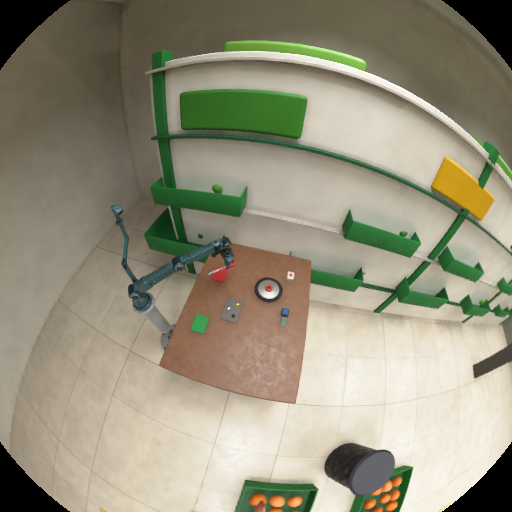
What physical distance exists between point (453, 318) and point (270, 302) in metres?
3.620

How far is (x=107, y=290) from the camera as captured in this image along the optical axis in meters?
2.093

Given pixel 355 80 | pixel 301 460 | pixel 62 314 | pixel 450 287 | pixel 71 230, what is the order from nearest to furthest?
pixel 355 80 < pixel 301 460 < pixel 450 287 < pixel 62 314 < pixel 71 230

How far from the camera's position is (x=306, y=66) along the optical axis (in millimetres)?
665

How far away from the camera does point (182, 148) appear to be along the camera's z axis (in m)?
1.227

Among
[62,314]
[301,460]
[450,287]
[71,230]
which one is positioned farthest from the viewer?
[71,230]

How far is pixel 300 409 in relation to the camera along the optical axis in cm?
143.3

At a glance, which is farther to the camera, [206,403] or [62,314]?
[62,314]

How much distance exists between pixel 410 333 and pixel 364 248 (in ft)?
5.894

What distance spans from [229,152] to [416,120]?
4.318 feet

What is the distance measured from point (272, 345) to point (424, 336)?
8.716 feet

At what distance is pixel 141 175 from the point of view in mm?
3217

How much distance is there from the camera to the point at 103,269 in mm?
2308

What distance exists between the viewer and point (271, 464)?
1.014 metres

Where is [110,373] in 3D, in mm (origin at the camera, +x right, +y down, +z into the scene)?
(-1632, 1318, 1406)

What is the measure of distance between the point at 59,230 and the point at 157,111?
8.023 ft

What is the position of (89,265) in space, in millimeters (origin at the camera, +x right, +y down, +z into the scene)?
(-2765, 158, 2316)

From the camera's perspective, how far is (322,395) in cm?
152.8

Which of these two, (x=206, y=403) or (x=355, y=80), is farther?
(x=206, y=403)

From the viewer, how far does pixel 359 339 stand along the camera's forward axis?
6.428 feet

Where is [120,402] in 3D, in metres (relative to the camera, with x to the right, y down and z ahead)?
(-1.433, 1.550, 1.221)

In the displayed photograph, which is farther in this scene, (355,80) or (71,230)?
(71,230)

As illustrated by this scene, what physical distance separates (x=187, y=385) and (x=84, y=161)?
11.295ft
